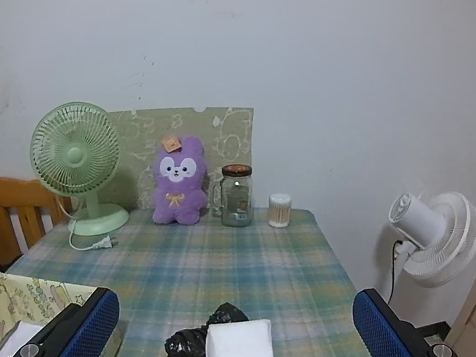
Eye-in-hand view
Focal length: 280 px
Measuring how far the purple plush is from the green desk fan at (78, 169), with the tape's end hooked on the green desk fan at (78, 169), which way does the tape run across the photo: right or left?
[a] right
[b] left
=> a
Assuming they are the same real size, which would fill less of this camera's frame, the white tissue pack or the white floor fan at (436, 239)?
[a] the white floor fan
[b] the white tissue pack
=> a
Is the x-value of the green desk fan at (78, 169) larger than that of the white tissue pack in the image?
[a] yes
[b] no
=> b
If a laser dot intended for the white tissue pack fell on the white floor fan at (436, 239), would the dot be off to the left or right of where it should be?
[a] left
[b] right
=> b
If the white floor fan at (436, 239) is towed to the right on screen, is it being pulled toward the purple plush?
[a] no
[b] yes
=> a
To bring the camera into contact with one of the white tissue pack or the white floor fan at (436, 239), which needs more travel?
[a] the white tissue pack
[b] the white floor fan
=> b
